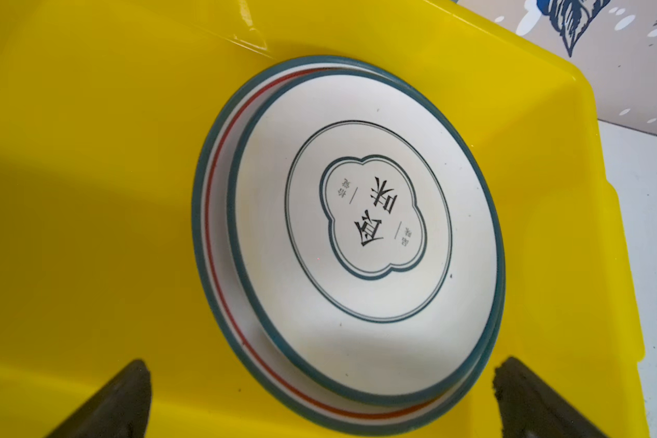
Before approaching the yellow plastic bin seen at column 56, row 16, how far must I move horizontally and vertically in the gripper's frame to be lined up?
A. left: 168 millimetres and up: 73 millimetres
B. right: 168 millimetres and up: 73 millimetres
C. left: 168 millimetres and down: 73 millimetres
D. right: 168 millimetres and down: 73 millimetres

A

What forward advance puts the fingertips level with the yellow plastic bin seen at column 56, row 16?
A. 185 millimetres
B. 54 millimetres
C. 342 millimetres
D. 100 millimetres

A

